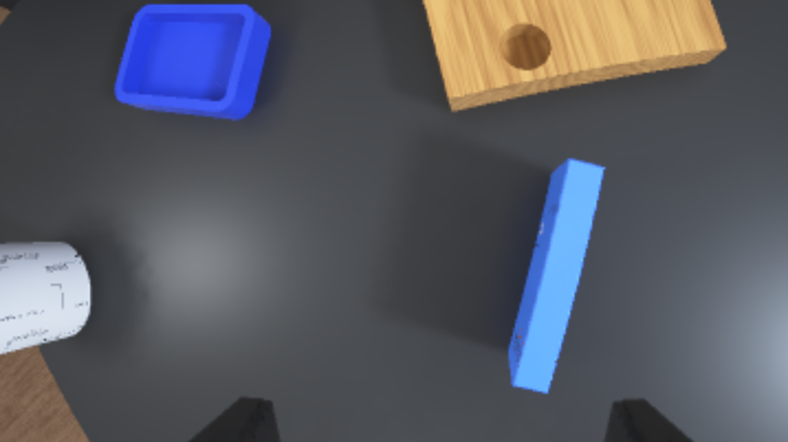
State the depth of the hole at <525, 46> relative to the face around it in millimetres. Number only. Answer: 18
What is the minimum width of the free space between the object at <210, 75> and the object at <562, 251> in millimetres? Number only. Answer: 189
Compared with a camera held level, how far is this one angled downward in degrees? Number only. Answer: 79
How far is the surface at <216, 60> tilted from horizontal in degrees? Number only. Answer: 0
